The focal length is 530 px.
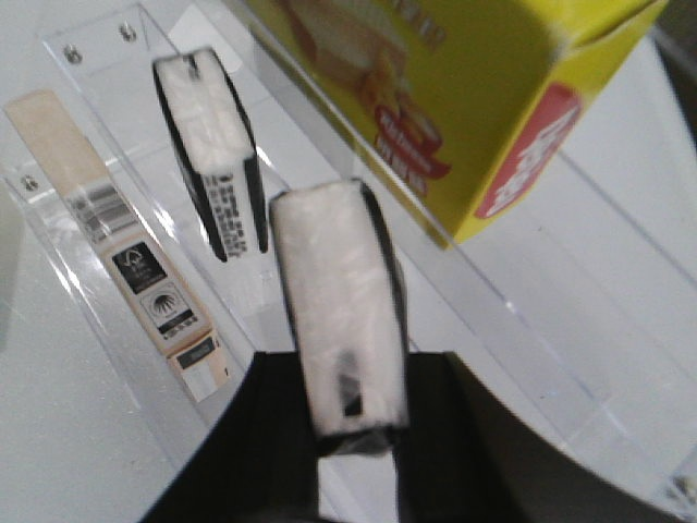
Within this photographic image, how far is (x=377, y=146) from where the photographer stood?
7.29 inches

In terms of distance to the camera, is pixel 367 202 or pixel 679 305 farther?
pixel 679 305

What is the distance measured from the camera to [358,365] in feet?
0.304

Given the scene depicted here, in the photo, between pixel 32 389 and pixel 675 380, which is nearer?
pixel 32 389

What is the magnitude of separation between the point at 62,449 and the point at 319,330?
250mm

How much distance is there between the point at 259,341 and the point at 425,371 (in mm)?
216

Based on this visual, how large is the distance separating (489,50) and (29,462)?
0.952ft

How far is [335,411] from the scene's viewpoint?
0.091 metres

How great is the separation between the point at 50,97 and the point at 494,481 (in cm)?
28.0

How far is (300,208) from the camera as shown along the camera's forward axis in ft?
0.331

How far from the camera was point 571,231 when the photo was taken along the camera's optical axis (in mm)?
374

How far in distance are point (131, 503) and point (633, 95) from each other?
0.461 metres

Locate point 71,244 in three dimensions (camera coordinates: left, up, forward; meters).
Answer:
(0.166, 0.003, 0.328)

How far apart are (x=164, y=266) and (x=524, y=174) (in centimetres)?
15.5

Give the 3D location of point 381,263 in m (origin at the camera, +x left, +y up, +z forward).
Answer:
(-0.007, -0.003, 0.099)

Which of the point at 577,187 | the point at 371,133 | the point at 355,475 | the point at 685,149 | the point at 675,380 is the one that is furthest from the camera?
the point at 685,149

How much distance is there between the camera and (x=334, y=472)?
289mm

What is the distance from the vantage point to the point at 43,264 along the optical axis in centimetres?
32.2

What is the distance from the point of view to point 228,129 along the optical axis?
0.196 metres

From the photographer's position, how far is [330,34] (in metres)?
0.171

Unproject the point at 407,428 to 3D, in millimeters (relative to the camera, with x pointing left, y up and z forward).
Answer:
(-11, -30, 91)

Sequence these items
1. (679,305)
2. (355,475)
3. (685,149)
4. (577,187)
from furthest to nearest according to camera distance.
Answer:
(685,149) > (577,187) > (679,305) > (355,475)

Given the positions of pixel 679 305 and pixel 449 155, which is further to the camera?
pixel 679 305
